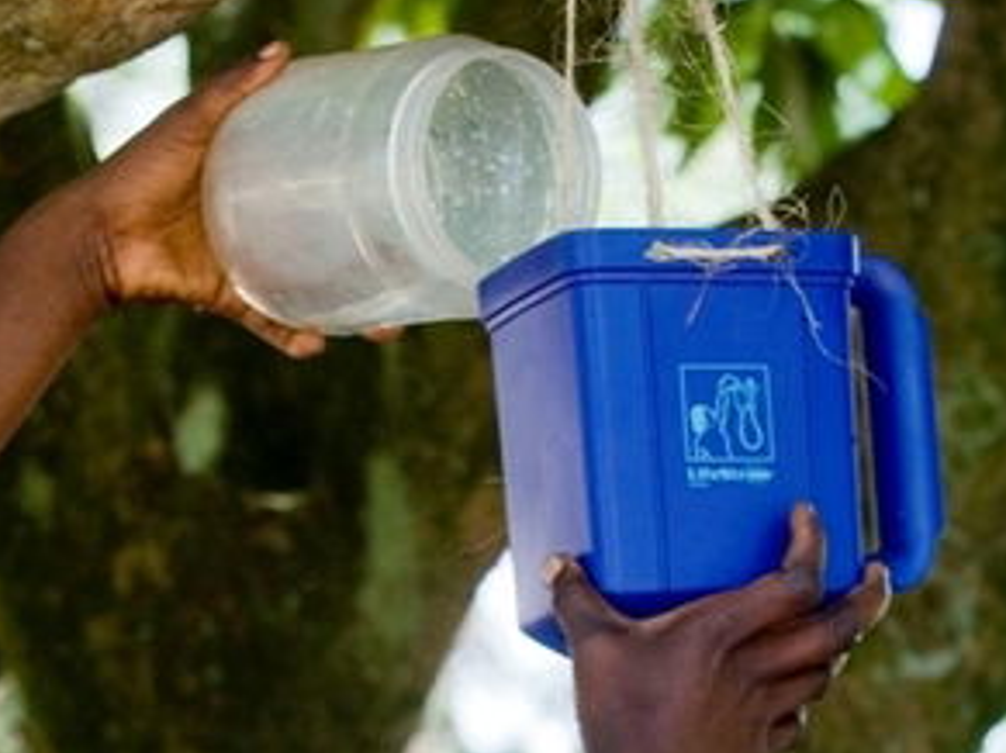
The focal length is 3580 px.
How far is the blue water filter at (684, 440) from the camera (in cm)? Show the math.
Endpoints: (500, 437), (940, 437)
True size ≈ 26.6 cm
Size in pixels = 940 - 500 = 440 px
Depth = focal length · true size / size in pixels = 3580 · 26.6 / 440 = 216.4 cm
